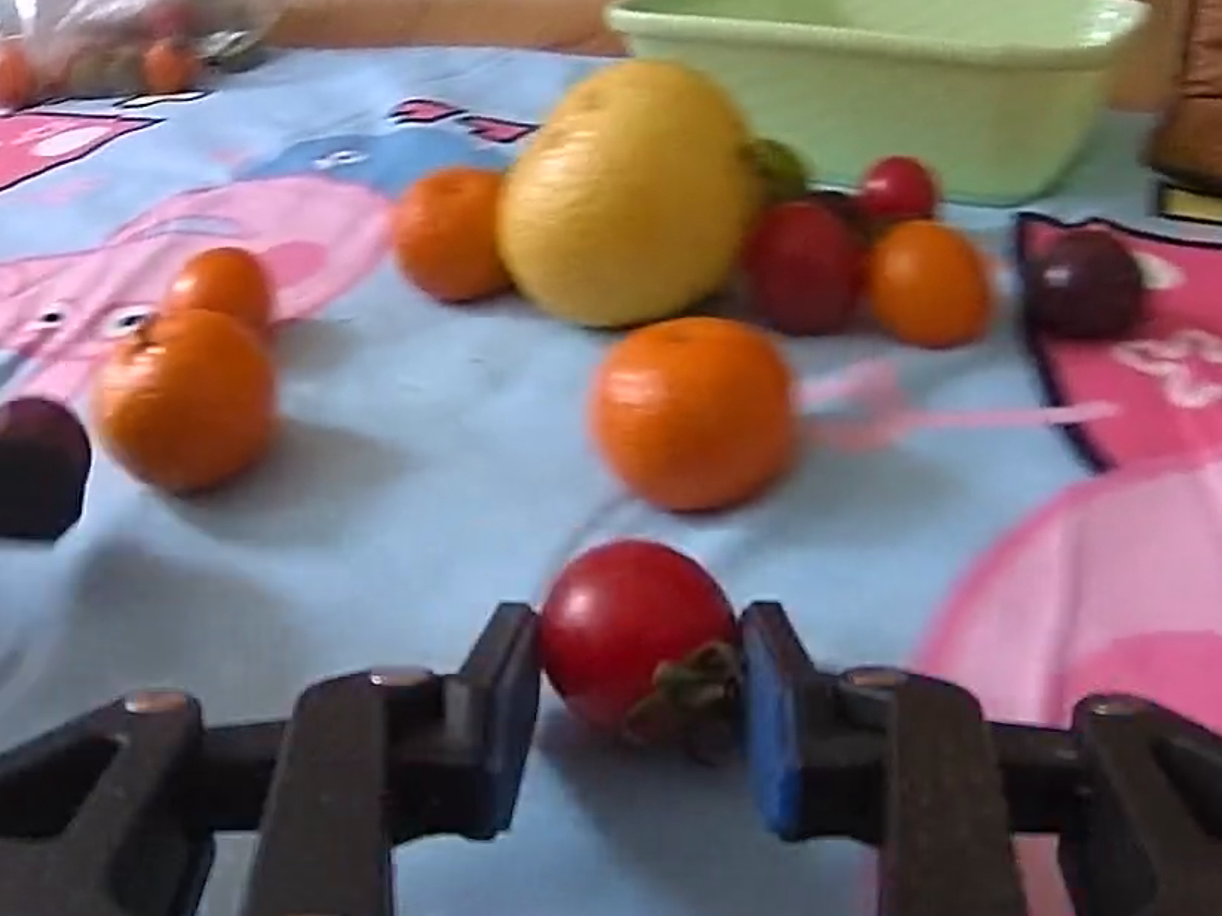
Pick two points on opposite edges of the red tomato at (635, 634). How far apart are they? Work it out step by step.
Actual size: about 2.0 cm
Endpoints: (591, 549), (661, 685)
Apparent size = sqrt((661 - 591)^2 + (685 - 549)^2) = 153 px
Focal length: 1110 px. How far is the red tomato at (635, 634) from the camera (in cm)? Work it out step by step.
Depth = focal length * actual size / apparent size = 1110 * 2.0 / 153 = 14.5 cm
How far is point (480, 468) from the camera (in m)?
0.226
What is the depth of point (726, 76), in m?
0.348
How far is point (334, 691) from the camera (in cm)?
9.2
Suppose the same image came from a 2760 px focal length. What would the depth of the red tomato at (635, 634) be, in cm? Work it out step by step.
Depth = focal length * actual size / apparent size = 2760 * 2.0 / 153 = 36.1 cm
